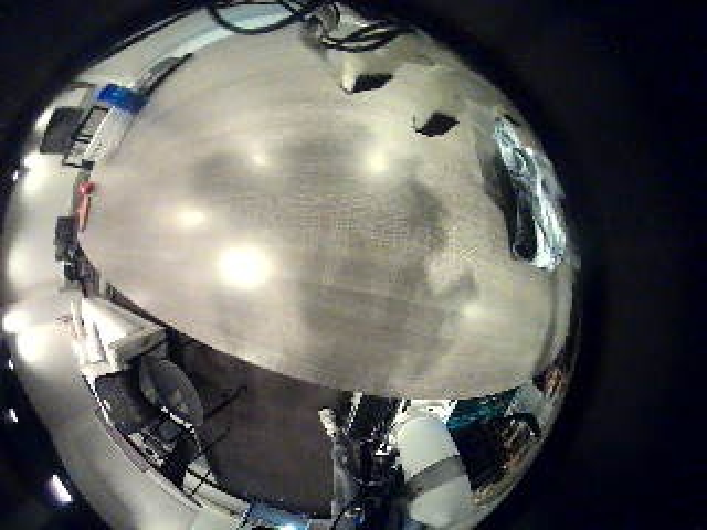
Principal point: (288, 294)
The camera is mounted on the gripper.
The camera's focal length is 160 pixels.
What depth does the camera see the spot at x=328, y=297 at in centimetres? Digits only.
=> 14.2
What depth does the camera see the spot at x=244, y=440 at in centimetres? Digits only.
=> 131.9
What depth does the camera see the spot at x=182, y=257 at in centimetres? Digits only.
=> 18.0
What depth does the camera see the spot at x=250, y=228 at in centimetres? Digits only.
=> 15.2
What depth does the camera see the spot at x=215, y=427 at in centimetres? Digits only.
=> 139.5
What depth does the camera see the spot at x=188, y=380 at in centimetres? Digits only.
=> 70.6
